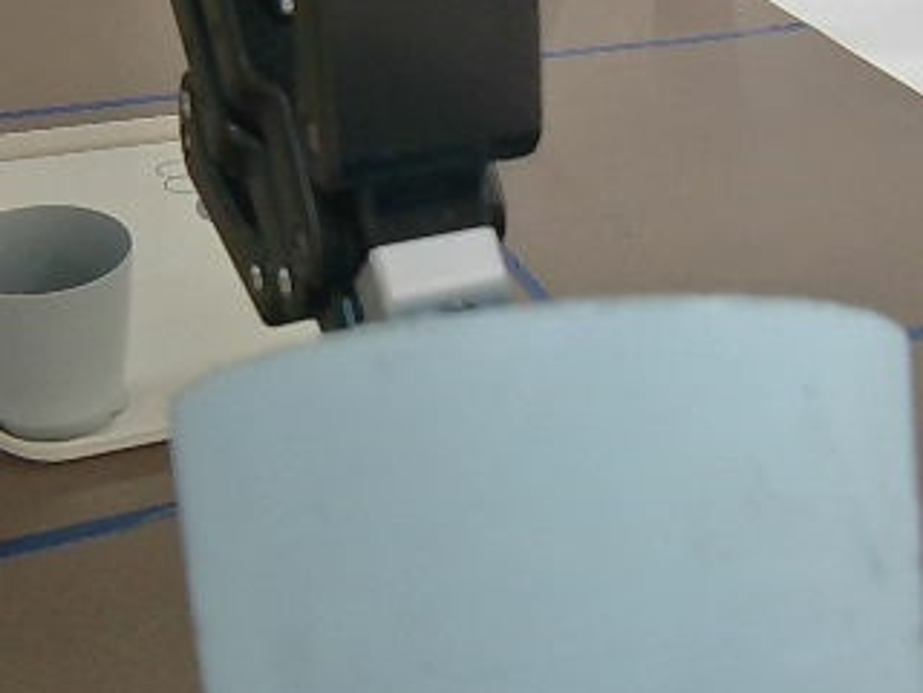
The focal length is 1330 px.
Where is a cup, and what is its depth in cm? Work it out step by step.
Pixel: (50, 345)
Edges: (37, 206), (37, 437)
Apparent span = 437 - 206 = 231 px
True span ≈ 10.1 cm
Distance from the camera = focal length × true span / apparent span = 1330 × 10.1 / 231 = 58.2 cm
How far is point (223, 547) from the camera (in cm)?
13.7
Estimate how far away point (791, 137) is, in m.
0.92
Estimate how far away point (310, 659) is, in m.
0.13
